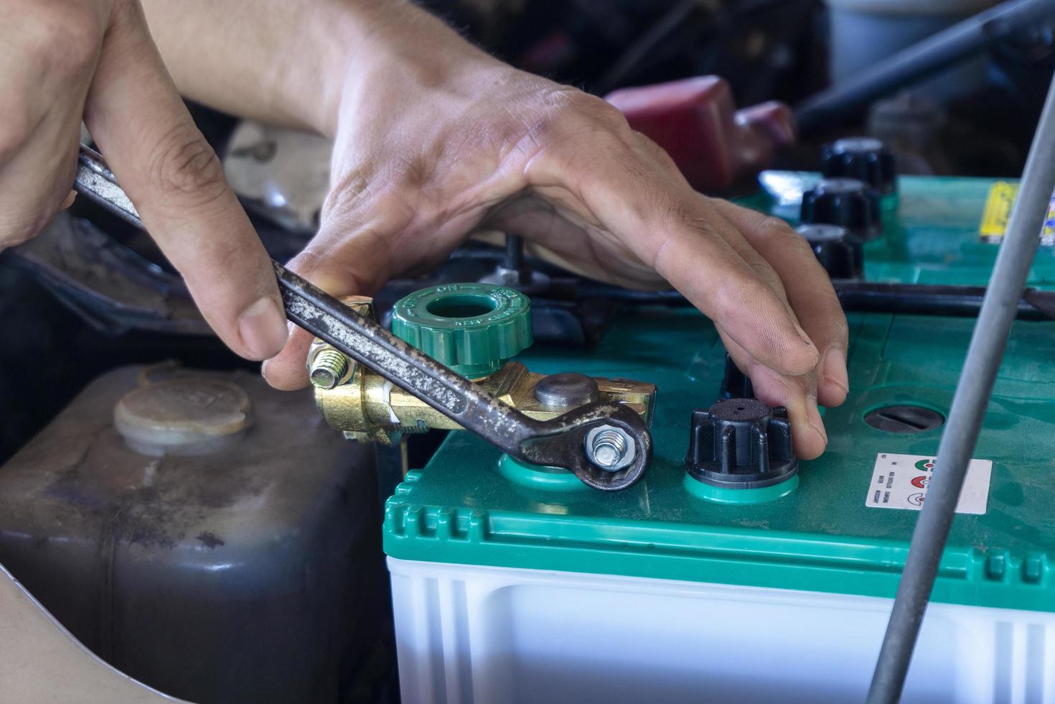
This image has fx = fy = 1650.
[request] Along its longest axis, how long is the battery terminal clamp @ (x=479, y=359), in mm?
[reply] close to 71 mm
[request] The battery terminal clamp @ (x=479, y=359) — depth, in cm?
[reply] Roughly 34.2 cm.
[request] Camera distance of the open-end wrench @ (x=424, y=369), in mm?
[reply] The depth is 312 mm.
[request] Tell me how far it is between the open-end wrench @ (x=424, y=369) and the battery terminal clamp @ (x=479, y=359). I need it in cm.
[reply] 3.2 cm
